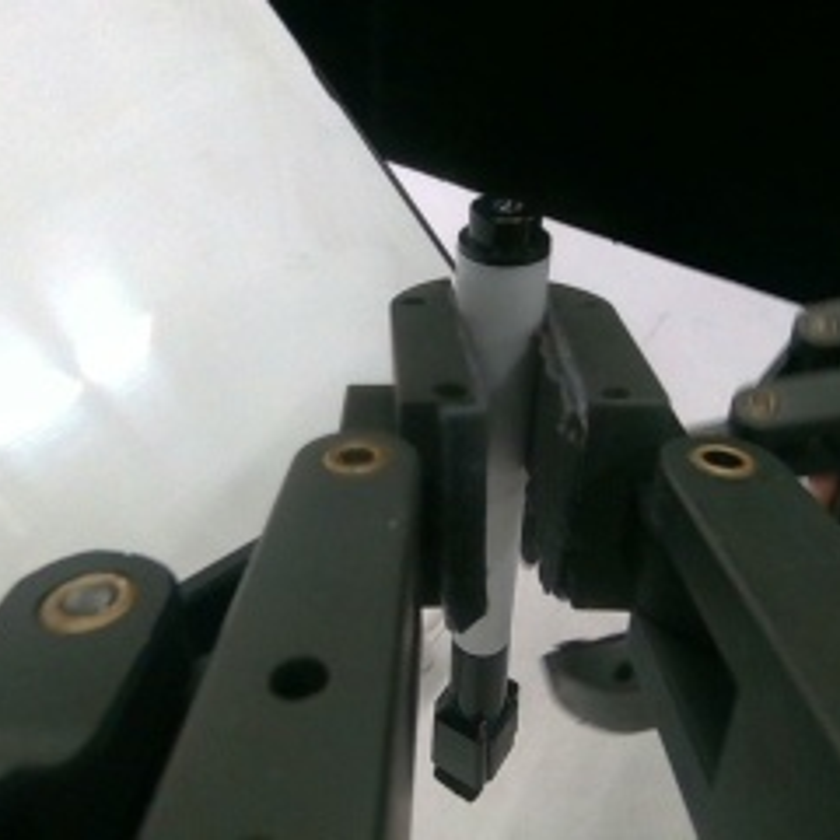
The black cap at pixel (502, 236) has a width of 1 cm.
From the look of it, the black cap at pixel (502, 236) is 10 cm from the camera.
